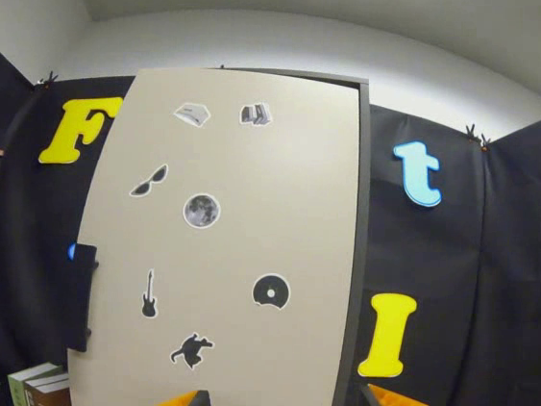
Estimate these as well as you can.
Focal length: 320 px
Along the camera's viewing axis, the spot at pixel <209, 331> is 34.3 centimeters out.
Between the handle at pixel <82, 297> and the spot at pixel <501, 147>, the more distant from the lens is the spot at pixel <501, 147>.
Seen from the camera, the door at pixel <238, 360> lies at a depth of 33.0 centimeters.
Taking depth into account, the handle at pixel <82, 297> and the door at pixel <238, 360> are 22.9 centimeters apart.
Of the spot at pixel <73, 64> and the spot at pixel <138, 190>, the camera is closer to the spot at pixel <138, 190>.
